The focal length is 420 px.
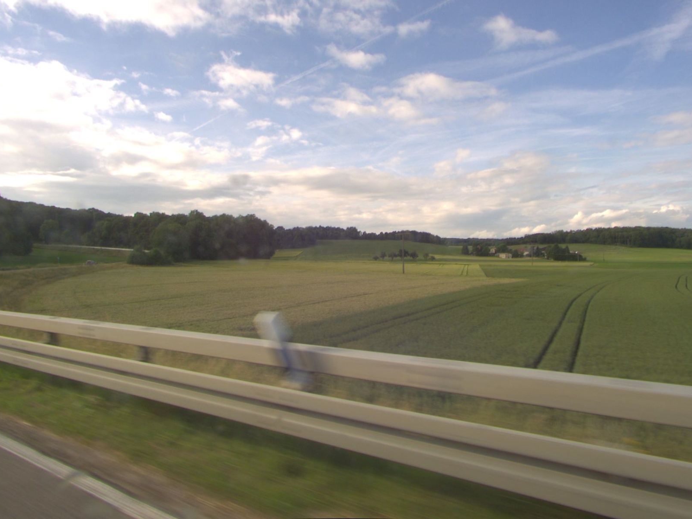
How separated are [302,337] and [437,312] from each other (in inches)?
772

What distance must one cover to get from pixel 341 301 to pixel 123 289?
132ft

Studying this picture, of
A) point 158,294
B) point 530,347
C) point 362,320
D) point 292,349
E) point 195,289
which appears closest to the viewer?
point 292,349

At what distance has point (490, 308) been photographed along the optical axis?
51223 millimetres

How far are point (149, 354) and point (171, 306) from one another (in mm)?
55254

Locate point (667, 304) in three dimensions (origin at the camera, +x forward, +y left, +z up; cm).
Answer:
(5863, -4420, -597)

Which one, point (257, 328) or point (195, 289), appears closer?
point (257, 328)

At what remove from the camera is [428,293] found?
71644 mm

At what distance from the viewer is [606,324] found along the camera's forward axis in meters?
42.5

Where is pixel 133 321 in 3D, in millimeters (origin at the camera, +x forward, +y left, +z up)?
(42308, 21334, -6038)

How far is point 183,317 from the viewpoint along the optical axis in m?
46.8

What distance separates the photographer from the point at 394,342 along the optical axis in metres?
32.8

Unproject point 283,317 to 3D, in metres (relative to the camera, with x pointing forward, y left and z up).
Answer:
(45.51, 6.70, -6.00)

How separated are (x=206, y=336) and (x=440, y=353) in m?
19.2

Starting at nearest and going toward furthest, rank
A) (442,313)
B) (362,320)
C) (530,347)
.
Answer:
(530,347), (362,320), (442,313)

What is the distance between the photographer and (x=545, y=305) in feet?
179

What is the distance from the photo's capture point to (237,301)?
192 feet

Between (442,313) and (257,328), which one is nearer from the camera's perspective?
(257,328)

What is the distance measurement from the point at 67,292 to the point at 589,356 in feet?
243

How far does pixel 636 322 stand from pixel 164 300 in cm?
5674

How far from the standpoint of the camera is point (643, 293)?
79.7 metres

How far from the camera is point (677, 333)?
123 ft

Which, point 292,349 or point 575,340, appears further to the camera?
point 575,340
